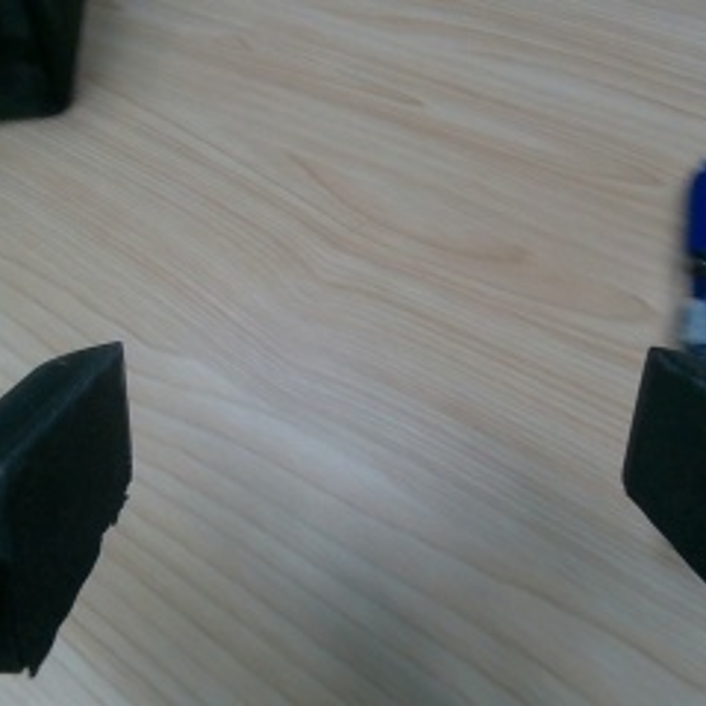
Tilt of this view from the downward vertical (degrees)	37
